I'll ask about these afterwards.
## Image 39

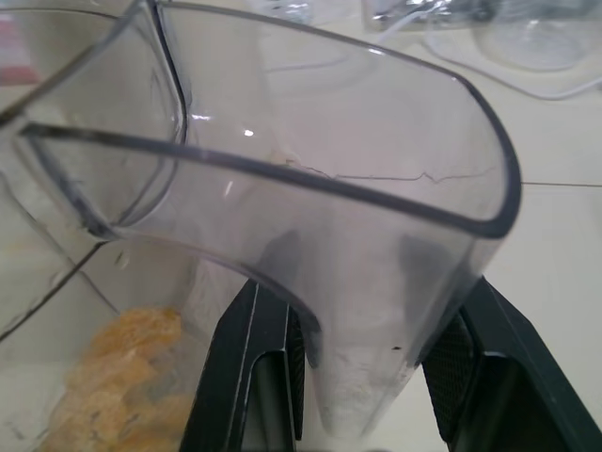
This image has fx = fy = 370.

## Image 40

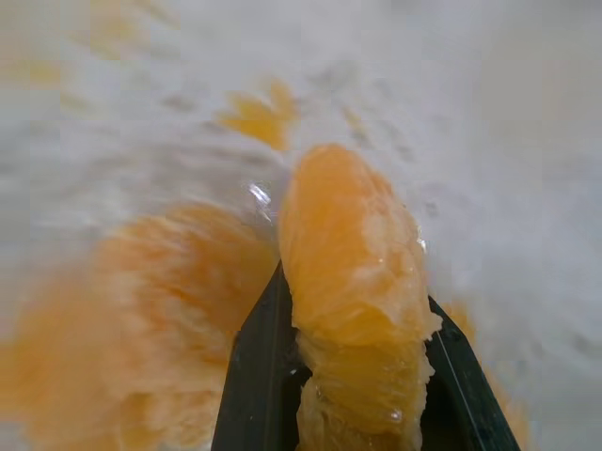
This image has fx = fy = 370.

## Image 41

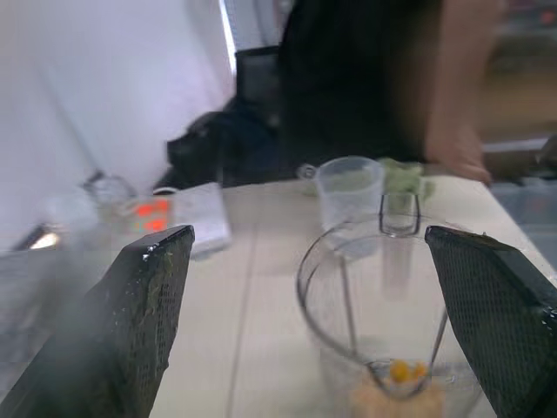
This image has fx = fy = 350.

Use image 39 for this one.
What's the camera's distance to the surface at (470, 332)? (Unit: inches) 2.5 inches
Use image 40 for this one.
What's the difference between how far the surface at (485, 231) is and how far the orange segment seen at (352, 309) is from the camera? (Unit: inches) 2.5 inches
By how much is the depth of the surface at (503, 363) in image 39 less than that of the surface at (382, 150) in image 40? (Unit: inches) 2.4 inches
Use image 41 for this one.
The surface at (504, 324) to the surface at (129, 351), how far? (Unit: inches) 2.8 inches
